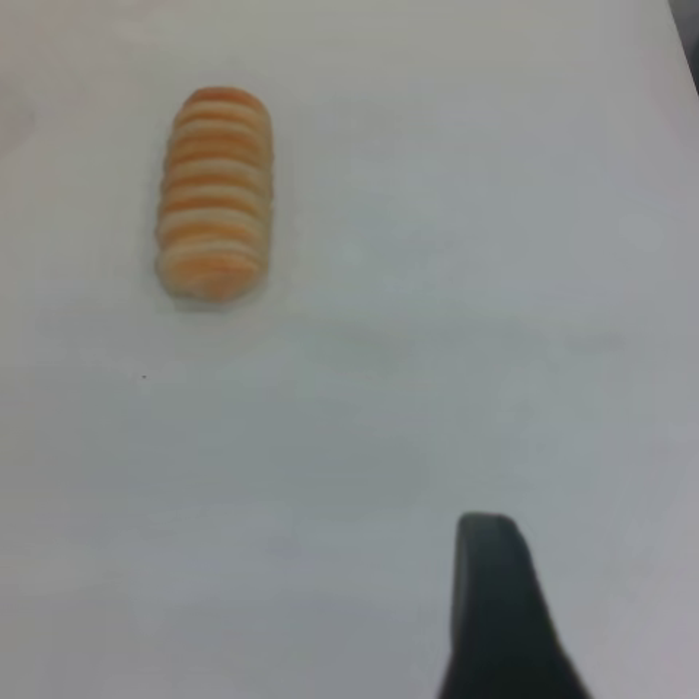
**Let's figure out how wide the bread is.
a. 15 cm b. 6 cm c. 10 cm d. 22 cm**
b. 6 cm

